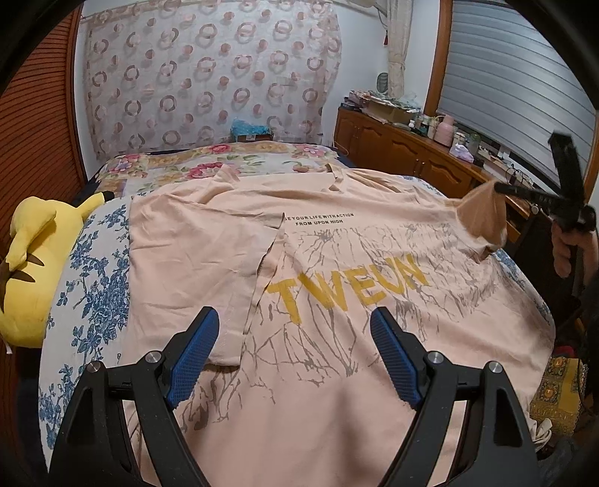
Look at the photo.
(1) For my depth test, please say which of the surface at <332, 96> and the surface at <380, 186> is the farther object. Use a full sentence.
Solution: In terms of distance to the camera, between the surface at <332, 96> and the surface at <380, 186> the larger belongs to the surface at <332, 96>.
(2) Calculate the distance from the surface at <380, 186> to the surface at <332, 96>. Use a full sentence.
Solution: Taking depth into account, the surface at <380, 186> and the surface at <332, 96> are 79.6 inches apart.
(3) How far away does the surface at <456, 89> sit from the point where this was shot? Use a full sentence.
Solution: From where the picture was taken, the surface at <456, 89> is about 44.9 inches away.
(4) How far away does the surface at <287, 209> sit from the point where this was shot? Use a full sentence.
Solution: In this image, the depth of the surface at <287, 209> is roughly 11.6 inches.
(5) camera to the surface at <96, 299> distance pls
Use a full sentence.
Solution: The camera sees the surface at <96, 299> at a depth of 6.2 inches.
